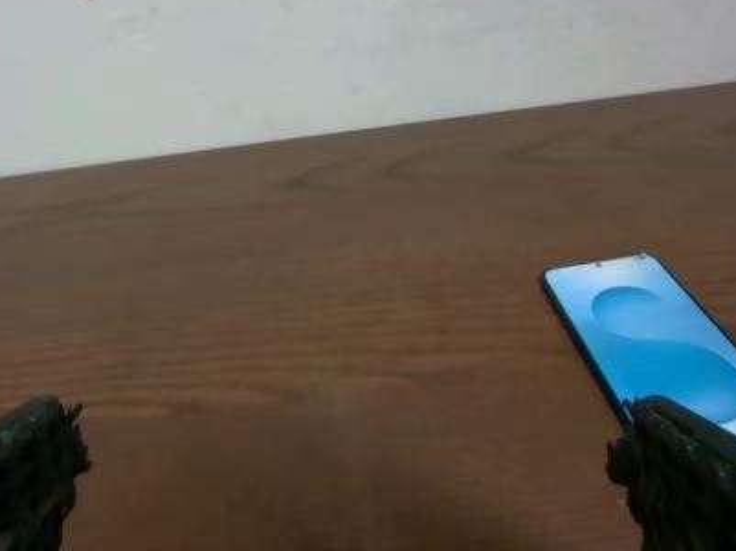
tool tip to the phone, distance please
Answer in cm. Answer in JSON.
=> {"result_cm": 27.2}
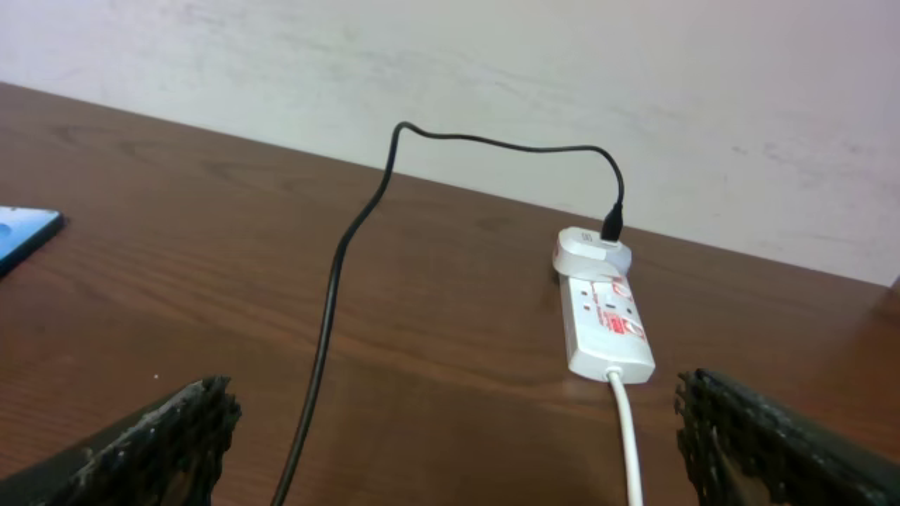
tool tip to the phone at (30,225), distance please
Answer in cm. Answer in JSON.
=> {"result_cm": 43.7}
